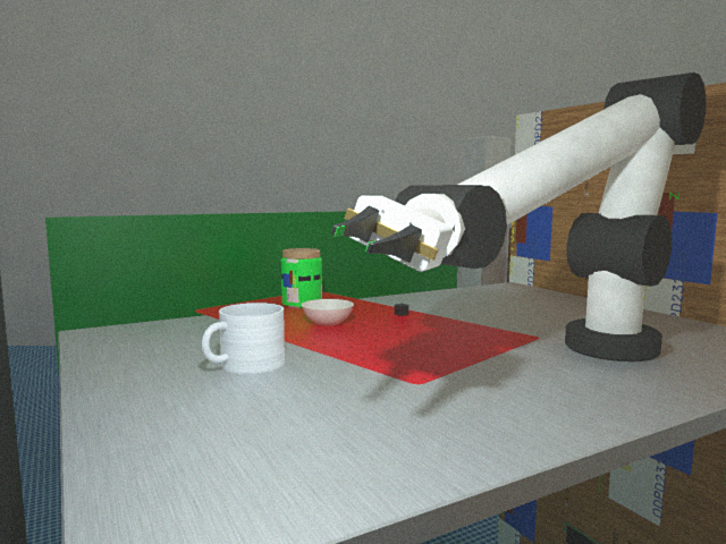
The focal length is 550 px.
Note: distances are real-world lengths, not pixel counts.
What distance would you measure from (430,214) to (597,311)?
38.2 centimetres

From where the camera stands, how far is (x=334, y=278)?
5.006 feet

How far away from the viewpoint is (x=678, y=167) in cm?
107.8

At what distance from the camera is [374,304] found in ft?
3.954

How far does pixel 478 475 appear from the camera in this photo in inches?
19.26

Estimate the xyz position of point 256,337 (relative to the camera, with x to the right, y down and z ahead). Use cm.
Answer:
(-14.6, 9.0, 75.0)

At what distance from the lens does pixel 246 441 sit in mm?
554

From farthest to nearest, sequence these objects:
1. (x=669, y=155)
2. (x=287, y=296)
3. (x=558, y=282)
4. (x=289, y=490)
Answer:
(x=558, y=282), (x=287, y=296), (x=669, y=155), (x=289, y=490)

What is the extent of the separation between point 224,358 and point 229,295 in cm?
65.0

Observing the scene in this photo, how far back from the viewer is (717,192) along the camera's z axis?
3.341 feet

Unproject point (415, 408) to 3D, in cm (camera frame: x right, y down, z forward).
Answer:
(6.2, 16.0, 63.7)

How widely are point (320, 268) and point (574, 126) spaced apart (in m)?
0.583

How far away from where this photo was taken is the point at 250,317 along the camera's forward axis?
0.744 metres

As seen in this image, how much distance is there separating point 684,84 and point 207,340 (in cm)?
77.9

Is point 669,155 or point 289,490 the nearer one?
point 289,490

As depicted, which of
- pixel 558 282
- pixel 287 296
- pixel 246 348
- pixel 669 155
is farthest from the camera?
pixel 558 282

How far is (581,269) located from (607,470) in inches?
15.20

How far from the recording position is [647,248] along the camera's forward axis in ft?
2.569

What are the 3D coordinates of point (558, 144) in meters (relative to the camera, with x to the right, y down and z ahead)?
(0.276, -0.180, 0.768)

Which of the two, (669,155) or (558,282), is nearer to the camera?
(669,155)

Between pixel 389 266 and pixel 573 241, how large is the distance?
2.621 feet

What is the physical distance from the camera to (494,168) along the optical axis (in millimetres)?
750

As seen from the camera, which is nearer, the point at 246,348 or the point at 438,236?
the point at 438,236
